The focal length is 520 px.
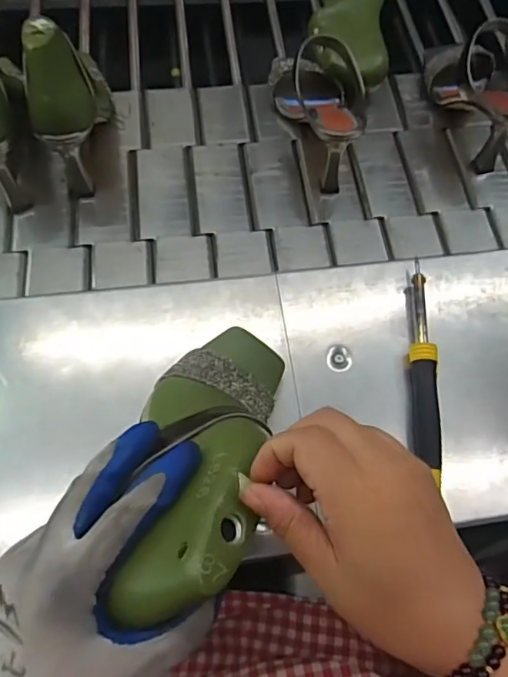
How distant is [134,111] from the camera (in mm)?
644

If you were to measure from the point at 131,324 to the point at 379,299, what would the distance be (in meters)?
0.230

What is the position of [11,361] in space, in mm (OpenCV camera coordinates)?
(-204, 19, 455)

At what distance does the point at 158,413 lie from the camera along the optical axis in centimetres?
36.5

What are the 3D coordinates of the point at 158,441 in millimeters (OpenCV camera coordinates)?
(-57, 61, 319)

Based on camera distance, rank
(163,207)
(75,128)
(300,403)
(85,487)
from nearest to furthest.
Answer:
(85,487) < (300,403) < (75,128) < (163,207)

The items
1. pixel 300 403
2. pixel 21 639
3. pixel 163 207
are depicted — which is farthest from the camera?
pixel 163 207

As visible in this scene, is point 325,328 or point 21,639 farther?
point 325,328

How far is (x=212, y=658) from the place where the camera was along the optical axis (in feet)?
1.650

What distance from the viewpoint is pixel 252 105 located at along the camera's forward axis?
2.159ft

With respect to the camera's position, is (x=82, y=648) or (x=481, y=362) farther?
(x=481, y=362)

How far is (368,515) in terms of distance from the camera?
0.731 ft

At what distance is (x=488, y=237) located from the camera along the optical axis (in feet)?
1.901

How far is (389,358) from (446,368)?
0.165 ft

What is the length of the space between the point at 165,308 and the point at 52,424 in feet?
0.441

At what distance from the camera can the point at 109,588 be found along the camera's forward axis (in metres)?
0.250

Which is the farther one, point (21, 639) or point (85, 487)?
point (85, 487)

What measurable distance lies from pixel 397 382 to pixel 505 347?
11.1 cm

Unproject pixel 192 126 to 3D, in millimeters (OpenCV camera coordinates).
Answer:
(-74, -259, 636)

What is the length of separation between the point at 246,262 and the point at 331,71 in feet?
0.888

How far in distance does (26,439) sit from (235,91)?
488 millimetres

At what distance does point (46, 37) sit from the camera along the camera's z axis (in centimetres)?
46.8

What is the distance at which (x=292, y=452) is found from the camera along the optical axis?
0.249 metres
